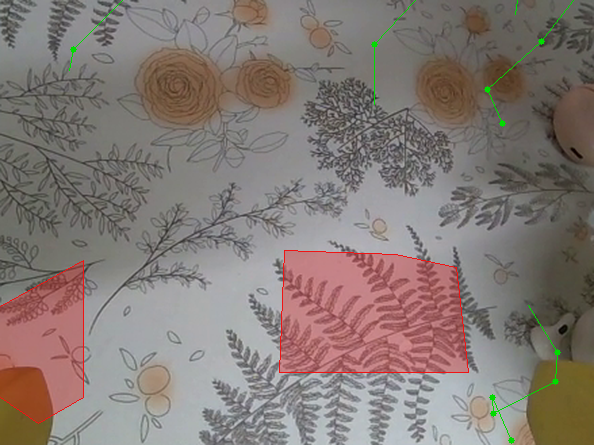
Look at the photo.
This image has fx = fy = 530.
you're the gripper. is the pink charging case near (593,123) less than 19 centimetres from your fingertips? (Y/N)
N
